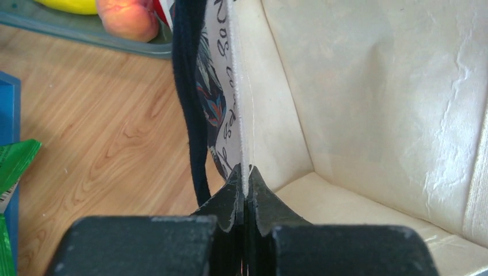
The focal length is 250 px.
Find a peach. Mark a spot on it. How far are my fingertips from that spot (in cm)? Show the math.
Where the fingertips would meet: at (246, 169), depth ≈ 14.9 cm
Peach: at (128, 16), depth ≈ 31.3 cm
Forward = object depth - fingertip depth = 31.3 - 14.9 = 16.4 cm
Right of the fingertips ≈ -15.2 cm
Down from the fingertips ≈ -17.4 cm
Distance = √(forward² + right² + down²) = √(16.4² + (-15.2)² + (-17.4)²) = 28.3 cm
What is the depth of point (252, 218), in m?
0.08
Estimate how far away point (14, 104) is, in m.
0.34
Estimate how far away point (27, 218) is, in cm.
33.3
